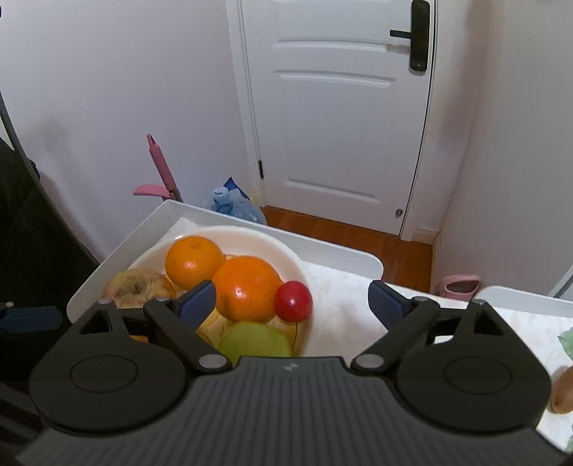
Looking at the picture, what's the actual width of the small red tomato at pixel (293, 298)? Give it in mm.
The true width of the small red tomato at pixel (293, 298) is 30mm.

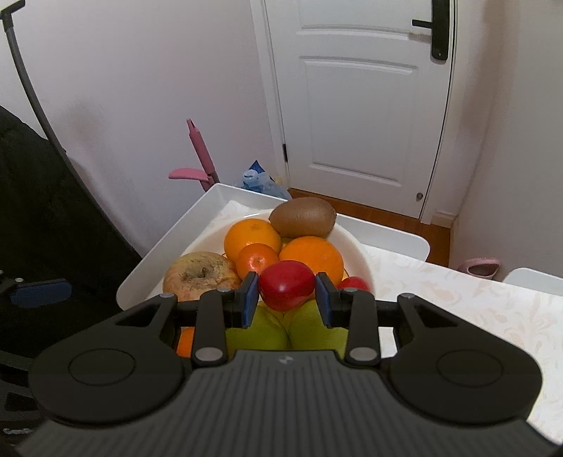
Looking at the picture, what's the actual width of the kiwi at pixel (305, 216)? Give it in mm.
The true width of the kiwi at pixel (305, 216) is 37mm.

